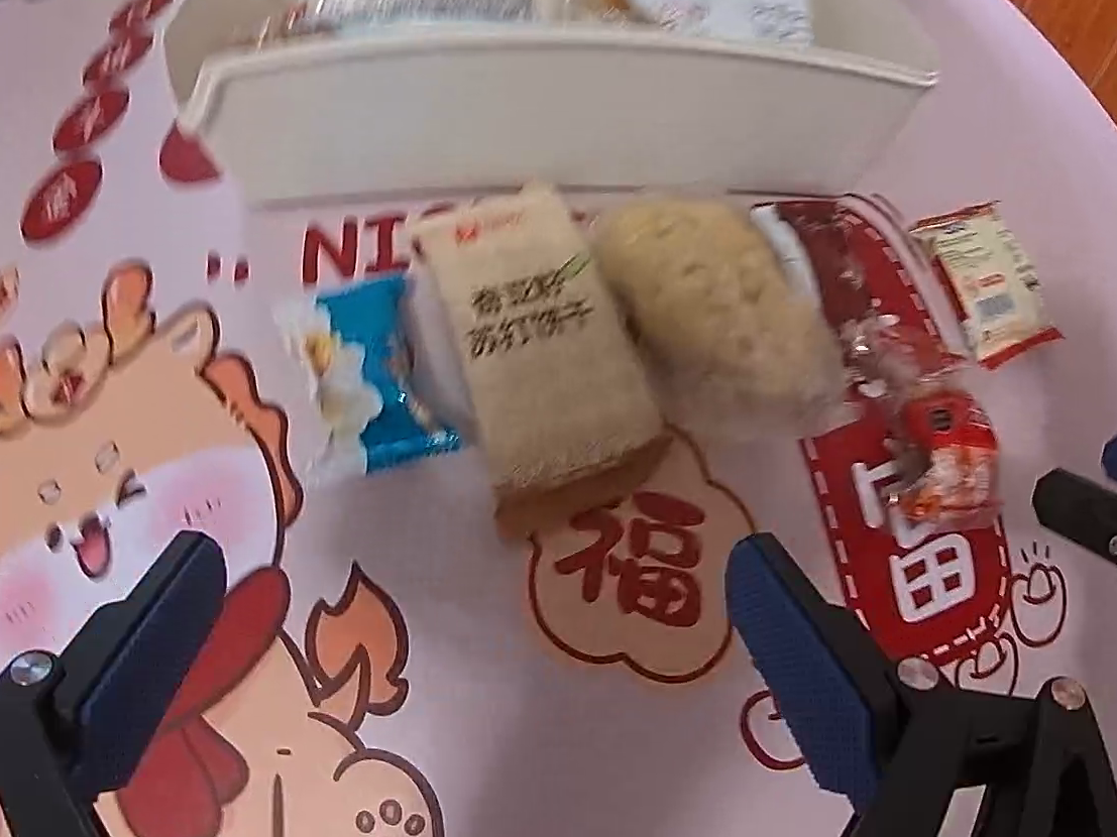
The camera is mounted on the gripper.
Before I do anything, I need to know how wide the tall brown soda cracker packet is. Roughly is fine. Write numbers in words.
fifty-eight millimetres
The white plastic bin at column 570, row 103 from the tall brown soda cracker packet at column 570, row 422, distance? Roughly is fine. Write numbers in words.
one hundred fourteen millimetres
